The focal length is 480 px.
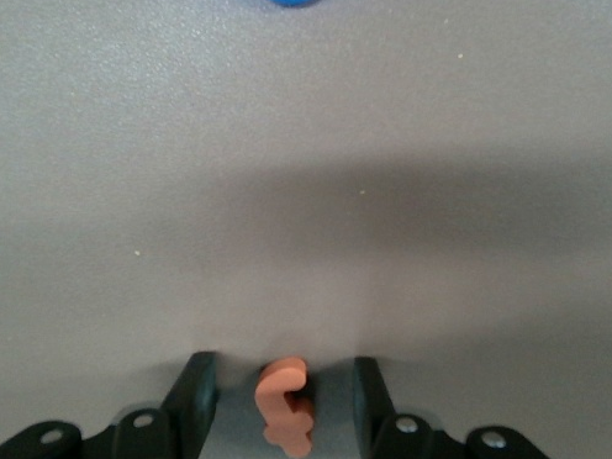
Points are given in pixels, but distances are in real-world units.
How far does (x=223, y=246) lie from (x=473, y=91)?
0.286ft

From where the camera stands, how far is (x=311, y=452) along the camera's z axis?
163 millimetres

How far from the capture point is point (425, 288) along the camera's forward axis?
14.8 cm

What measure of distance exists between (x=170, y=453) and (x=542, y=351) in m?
0.11

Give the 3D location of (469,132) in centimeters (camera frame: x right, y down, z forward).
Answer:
(4.8, -2.8, 13.7)

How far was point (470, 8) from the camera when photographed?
0.13m

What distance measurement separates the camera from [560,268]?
0.14m

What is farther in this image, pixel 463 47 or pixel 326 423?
pixel 326 423

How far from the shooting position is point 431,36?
0.13 meters

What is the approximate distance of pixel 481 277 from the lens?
146 mm

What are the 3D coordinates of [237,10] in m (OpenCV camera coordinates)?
(-0.020, -0.063, 0.134)

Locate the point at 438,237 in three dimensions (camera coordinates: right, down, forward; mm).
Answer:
(40, 2, 144)

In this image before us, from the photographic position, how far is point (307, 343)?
15.4cm

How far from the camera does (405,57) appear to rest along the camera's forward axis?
13.4cm

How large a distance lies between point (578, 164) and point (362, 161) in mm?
64

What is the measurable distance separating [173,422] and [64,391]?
0.06 m

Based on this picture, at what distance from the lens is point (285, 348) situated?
0.15 m

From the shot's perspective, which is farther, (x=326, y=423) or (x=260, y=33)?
(x=326, y=423)

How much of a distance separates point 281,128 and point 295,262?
4.1 cm

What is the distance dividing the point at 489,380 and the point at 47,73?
166 millimetres
